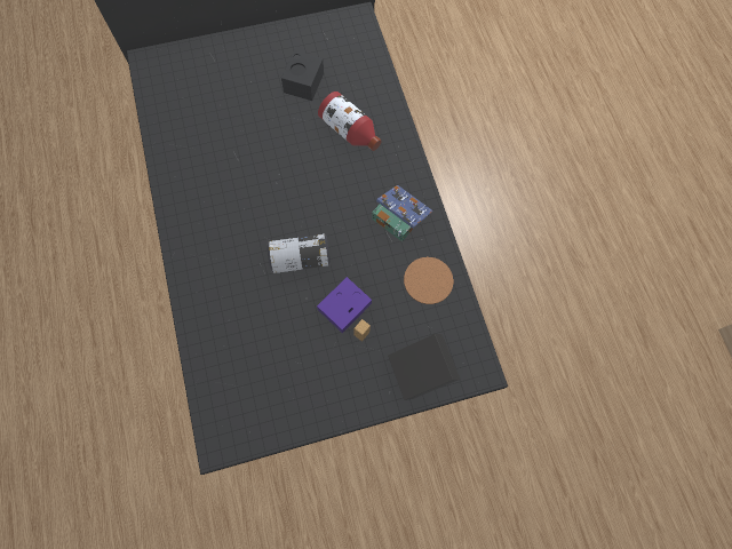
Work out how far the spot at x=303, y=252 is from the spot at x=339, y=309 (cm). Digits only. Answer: 13.5
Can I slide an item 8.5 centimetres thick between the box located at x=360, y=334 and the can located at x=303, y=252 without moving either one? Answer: yes
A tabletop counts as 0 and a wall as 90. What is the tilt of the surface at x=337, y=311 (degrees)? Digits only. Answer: 0
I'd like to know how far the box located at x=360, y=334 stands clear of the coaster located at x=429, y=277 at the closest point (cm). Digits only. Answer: 11.5
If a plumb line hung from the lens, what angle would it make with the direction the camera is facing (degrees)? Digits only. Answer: 20
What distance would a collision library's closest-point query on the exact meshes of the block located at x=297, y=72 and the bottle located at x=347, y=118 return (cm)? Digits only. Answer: 5.4
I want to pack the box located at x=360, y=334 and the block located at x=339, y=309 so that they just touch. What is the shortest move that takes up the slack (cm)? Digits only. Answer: 1.8
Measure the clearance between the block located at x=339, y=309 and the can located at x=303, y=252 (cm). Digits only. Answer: 4.4
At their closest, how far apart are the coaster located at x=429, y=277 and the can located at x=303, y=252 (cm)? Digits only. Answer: 15.6
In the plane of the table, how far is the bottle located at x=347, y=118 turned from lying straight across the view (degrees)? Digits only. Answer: 44
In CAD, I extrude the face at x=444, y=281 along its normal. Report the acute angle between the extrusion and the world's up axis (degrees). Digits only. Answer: 0
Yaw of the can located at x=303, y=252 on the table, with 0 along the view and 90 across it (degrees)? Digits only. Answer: 77
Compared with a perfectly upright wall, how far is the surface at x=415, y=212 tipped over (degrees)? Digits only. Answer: 59
